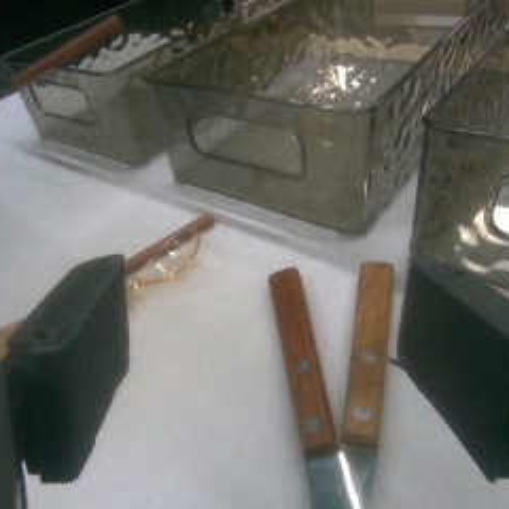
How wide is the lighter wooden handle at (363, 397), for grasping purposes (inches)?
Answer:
0.5 inches
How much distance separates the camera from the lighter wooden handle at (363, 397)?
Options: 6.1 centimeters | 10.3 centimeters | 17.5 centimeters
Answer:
17.5 centimeters
